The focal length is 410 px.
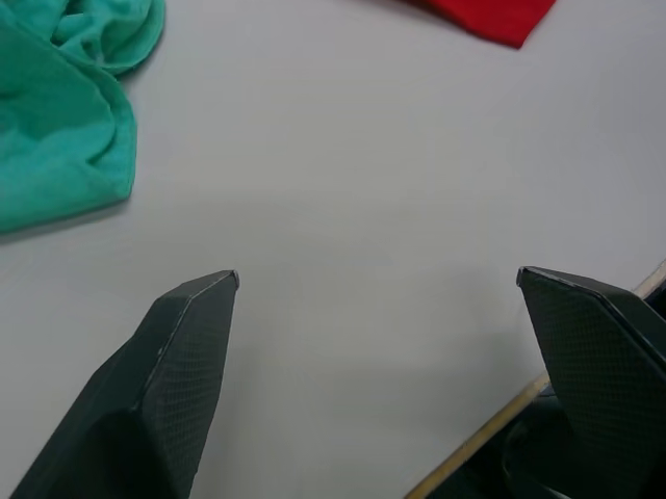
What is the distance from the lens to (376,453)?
0.335 feet

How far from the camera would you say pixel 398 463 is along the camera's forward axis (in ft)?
0.332

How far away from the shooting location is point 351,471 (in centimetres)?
10.0

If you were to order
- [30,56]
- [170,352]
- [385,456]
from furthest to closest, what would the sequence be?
[30,56], [385,456], [170,352]

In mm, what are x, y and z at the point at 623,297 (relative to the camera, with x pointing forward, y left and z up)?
(69, -51, -9)

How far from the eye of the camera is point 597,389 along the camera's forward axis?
0.227 feet

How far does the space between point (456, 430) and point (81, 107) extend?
18.9cm

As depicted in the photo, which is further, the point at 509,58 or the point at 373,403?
the point at 509,58

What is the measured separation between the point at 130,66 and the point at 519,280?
0.641ft

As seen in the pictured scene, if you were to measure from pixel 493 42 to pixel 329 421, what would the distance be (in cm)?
18.1

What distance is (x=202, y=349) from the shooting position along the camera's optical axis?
0.247 ft

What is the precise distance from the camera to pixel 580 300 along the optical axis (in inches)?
2.93

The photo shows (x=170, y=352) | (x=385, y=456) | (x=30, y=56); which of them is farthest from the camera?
(x=30, y=56)

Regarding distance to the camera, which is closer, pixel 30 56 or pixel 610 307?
pixel 610 307

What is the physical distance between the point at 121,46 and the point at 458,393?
21.7cm

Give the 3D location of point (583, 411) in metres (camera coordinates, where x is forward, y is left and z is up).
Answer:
(0.074, -0.047, -0.030)

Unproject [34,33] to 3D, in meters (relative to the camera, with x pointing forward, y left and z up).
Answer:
(0.160, 0.117, 0.085)

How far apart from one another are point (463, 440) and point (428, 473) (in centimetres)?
1.2

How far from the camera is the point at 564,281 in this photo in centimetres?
8.1

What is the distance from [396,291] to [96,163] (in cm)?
13.9

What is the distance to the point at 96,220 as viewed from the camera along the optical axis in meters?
0.159

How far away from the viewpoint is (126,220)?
0.158 m

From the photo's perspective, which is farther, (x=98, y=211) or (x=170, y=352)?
(x=98, y=211)
